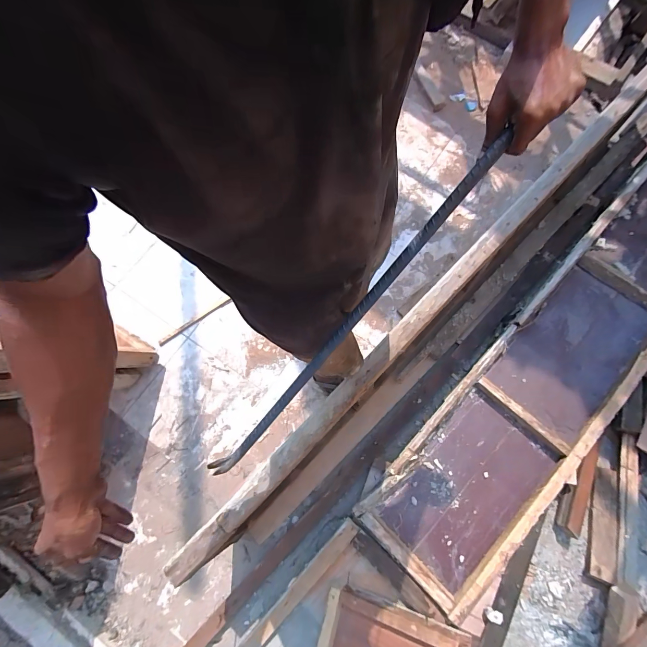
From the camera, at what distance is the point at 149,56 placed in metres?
0.15

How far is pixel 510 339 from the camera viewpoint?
44.44 inches

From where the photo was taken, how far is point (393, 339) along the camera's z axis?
0.86m

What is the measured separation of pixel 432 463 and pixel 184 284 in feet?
3.96

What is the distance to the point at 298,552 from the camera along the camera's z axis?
42.44 inches

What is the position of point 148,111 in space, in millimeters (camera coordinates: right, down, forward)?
(-82, -99, 165)

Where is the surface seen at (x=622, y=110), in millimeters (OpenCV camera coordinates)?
(919, -647, 976)

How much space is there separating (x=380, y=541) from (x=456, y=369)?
2.173 ft

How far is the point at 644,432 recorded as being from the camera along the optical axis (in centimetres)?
107.5

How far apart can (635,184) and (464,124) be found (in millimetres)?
762

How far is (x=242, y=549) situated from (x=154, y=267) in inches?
44.26

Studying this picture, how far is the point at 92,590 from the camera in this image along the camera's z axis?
3.436ft

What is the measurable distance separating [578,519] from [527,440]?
0.857 ft

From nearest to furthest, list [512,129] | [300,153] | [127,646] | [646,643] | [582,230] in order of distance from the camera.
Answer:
[300,153] → [512,129] → [646,643] → [127,646] → [582,230]

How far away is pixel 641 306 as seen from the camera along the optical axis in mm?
1058

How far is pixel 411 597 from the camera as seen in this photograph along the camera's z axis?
0.89 m

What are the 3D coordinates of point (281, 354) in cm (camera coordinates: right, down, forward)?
(-16.2, 13.3, 131.7)

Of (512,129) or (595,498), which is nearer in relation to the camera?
(512,129)

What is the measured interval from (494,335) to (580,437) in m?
0.46

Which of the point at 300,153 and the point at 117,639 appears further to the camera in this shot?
the point at 117,639

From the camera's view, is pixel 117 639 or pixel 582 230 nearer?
pixel 117 639

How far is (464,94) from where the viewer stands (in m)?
1.58

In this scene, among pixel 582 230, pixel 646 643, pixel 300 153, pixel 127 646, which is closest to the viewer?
pixel 300 153
